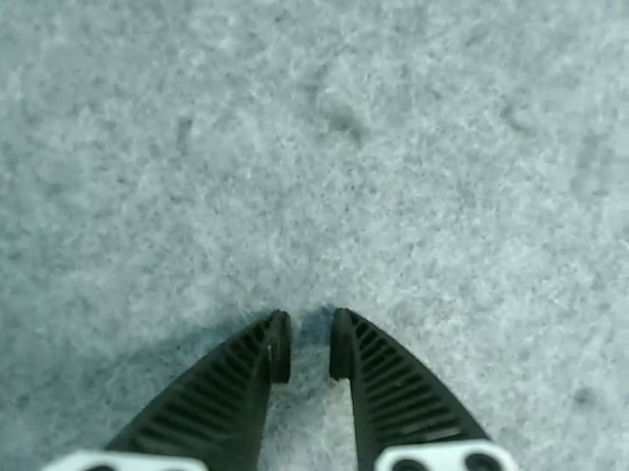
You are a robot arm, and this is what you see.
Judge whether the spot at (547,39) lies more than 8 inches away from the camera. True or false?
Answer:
false
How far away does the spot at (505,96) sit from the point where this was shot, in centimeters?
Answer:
It's about 13.1 centimeters away.
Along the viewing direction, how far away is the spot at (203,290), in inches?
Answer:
The depth is 4.6 inches.
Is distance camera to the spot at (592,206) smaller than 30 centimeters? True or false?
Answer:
true
